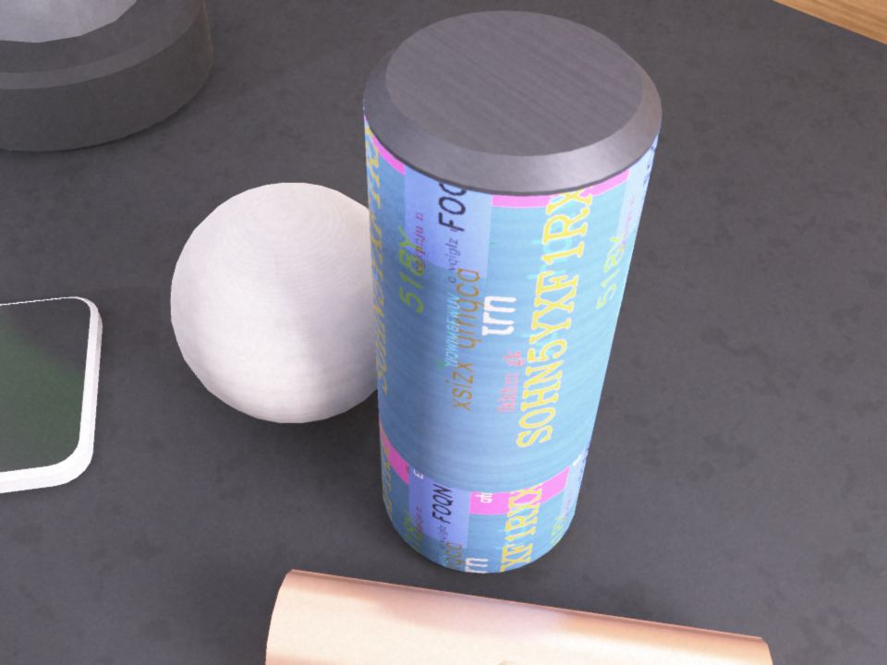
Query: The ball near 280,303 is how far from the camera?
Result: 23.8cm from the camera.
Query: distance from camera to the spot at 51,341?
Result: Approximately 29.3cm.
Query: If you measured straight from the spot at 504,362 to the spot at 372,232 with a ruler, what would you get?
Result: approx 3.6cm
